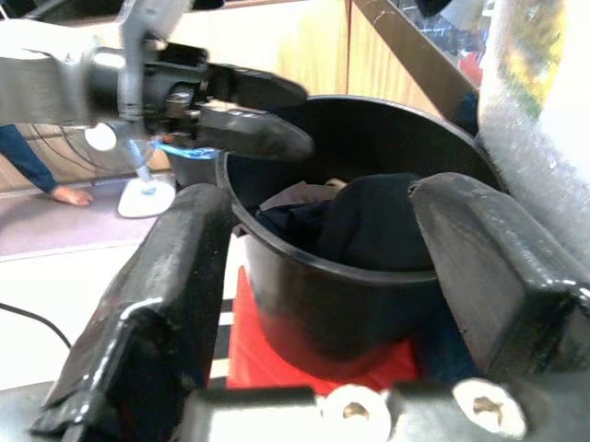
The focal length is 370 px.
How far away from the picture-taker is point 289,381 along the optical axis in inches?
18.89

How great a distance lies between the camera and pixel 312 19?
1140mm

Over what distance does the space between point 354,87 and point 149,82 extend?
1077mm

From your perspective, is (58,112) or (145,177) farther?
(145,177)

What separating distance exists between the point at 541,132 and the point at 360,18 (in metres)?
0.924

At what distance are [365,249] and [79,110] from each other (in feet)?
0.835

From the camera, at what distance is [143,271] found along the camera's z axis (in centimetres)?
6.1

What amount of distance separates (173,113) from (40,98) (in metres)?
0.077

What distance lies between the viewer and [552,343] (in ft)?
0.202

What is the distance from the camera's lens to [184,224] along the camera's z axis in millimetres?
71

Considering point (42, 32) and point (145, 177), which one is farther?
point (145, 177)

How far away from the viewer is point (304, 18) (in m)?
1.140

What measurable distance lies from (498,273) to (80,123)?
0.246 meters

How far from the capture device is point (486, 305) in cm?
7.0

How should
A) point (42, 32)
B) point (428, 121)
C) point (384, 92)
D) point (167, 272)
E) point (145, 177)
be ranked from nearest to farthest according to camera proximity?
point (167, 272), point (42, 32), point (428, 121), point (384, 92), point (145, 177)

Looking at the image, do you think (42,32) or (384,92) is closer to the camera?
(42,32)

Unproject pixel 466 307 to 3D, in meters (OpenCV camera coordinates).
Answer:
(0.036, 0.019, 0.079)

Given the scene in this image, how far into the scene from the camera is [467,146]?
0.394m

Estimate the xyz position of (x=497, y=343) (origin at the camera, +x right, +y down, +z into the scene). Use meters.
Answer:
(0.037, 0.024, 0.068)

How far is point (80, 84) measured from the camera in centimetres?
21.3

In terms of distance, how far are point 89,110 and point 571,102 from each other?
0.982ft

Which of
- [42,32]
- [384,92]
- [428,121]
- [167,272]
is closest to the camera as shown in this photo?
[167,272]

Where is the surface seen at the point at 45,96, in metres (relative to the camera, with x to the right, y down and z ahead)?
(-0.143, -0.069, 0.213)
